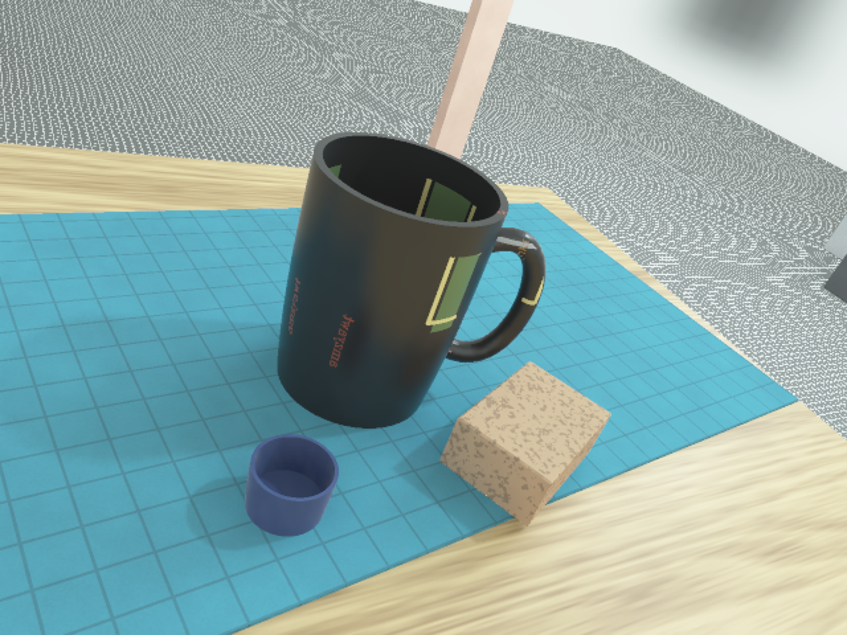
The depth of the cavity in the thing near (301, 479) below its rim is 1.6 cm.
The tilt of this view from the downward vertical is 58 degrees.
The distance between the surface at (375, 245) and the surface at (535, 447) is 10.2 cm.
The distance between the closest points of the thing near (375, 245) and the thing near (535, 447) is 1.1 cm.
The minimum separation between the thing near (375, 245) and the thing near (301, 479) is 3.1 cm.
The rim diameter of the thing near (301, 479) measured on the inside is 2.7 cm.
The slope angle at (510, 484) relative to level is 90 degrees.
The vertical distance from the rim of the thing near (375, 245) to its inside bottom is 9.3 cm.
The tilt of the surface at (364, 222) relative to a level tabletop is 90 degrees.
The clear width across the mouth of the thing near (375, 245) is 7.0 cm.
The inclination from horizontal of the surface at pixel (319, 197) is 90 degrees.
